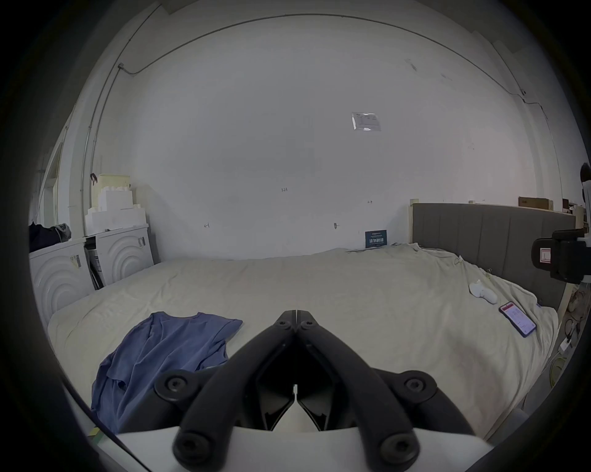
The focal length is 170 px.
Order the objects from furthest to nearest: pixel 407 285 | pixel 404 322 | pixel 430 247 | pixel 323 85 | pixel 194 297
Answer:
pixel 323 85 > pixel 430 247 > pixel 194 297 > pixel 407 285 > pixel 404 322

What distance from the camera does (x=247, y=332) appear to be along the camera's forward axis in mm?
420

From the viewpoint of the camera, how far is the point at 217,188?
3.949 feet

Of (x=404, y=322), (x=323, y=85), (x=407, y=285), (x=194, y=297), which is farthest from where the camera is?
(x=323, y=85)

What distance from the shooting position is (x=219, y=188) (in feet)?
3.949

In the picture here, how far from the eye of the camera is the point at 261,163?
1.163 meters

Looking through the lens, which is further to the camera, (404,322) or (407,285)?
(407,285)

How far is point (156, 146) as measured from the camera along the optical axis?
3.793 feet

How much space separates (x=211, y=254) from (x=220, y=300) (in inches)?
31.77

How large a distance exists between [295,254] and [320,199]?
427 mm

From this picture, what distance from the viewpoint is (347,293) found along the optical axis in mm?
581

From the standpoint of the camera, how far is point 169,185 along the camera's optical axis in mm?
1215

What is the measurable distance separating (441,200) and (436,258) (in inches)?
31.55

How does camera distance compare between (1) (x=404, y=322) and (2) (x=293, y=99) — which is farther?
(2) (x=293, y=99)

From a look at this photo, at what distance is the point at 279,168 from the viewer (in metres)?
1.163

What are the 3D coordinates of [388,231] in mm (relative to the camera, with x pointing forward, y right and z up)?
(1194, 697, 40)

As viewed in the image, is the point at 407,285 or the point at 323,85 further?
the point at 323,85

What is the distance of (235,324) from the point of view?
1.412 feet

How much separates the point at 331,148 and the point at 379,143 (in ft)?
1.235

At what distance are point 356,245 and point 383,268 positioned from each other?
0.480 m

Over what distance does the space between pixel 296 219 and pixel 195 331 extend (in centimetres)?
95.4

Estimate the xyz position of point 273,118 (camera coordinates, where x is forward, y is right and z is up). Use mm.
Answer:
(1101, -171, 877)

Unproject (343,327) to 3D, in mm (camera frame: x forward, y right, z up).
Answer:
(414, 126, -242)
